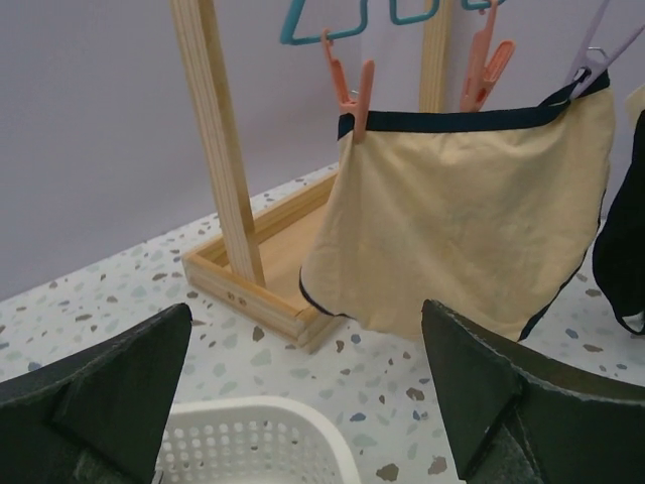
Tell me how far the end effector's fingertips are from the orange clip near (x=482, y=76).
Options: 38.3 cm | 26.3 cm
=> 26.3 cm
